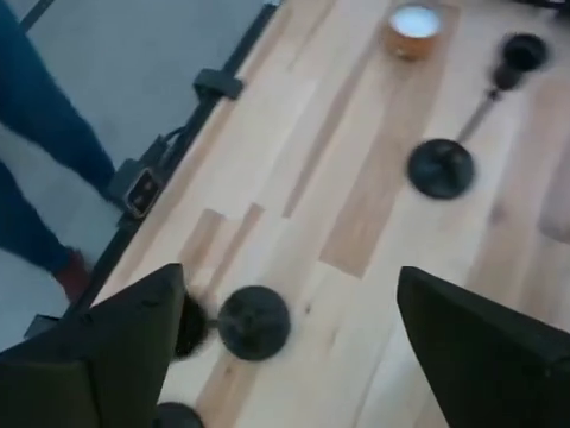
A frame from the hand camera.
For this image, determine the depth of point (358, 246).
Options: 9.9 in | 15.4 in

15.4 in

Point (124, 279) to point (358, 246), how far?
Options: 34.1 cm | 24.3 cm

24.3 cm

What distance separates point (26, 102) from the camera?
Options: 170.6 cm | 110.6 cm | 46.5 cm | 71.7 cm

71.7 cm

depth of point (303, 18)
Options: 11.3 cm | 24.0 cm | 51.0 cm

51.0 cm

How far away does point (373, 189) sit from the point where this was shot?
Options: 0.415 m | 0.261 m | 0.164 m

0.415 m

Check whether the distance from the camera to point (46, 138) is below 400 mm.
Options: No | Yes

No

